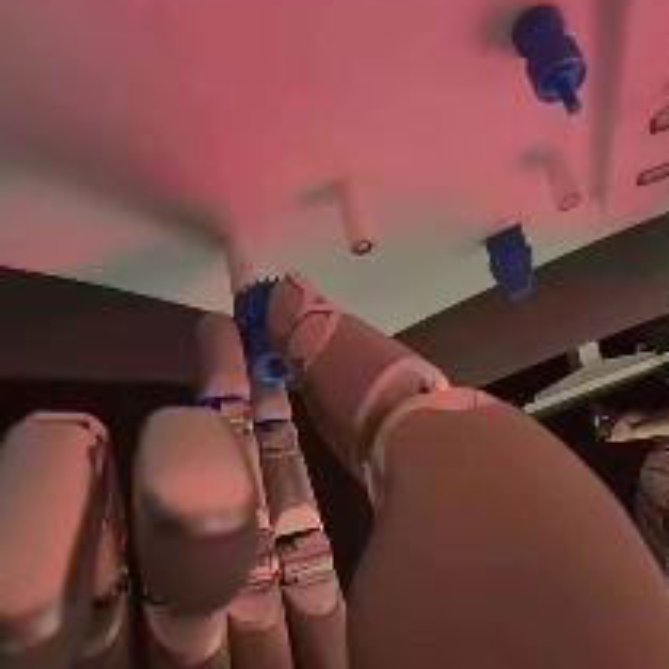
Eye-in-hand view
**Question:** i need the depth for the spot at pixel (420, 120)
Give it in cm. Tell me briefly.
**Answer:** The spot at pixel (420, 120) sits 12.2 centimetres from the camera.

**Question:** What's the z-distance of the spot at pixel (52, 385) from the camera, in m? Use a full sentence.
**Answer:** Seen from the camera, the spot at pixel (52, 385) lies at a depth of 0.210 metres.

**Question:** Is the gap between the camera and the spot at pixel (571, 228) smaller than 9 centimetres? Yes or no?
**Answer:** No

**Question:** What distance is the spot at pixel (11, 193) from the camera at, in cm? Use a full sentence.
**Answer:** In this image, the depth of the spot at pixel (11, 193) is roughly 9.4 centimetres.

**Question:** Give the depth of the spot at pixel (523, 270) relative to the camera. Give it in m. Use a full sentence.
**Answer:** From the lens, the spot at pixel (523, 270) is about 0.188 metres away.

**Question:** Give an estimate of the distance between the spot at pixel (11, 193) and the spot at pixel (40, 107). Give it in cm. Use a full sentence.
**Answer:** The estimated distance from the spot at pixel (40, 107) to the spot at pixel (11, 193) is 2.6 centimetres.

